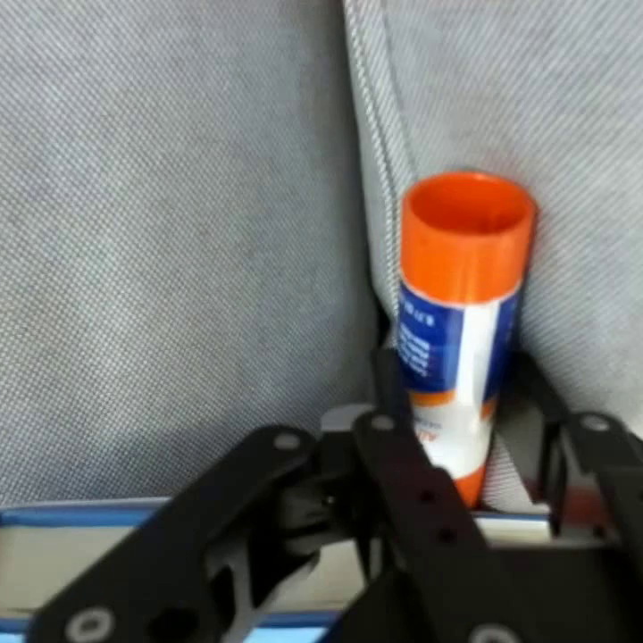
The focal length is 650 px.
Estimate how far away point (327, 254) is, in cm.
19.9
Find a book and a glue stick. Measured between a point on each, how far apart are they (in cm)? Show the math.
Book: pixel (46, 563), depth ≈ 14.5 cm
Glue stick: pixel (462, 340), depth ≈ 14.1 cm
Difference across the image ≈ 10.4 cm
Depth difference = 14.5 − 14.1 = 0.4 cm
Straight-line distance = √(difference across the image² + depth difference²) = √(10.4² + 0.4²) = 10.4 cm
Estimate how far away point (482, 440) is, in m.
0.162
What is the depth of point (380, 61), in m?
0.144
